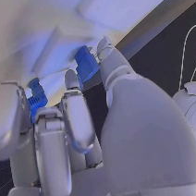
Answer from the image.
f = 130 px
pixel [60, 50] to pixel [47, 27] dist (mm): 28
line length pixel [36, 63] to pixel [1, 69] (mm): 35
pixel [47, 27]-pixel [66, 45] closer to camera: pixel [47, 27]
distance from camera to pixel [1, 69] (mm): 78
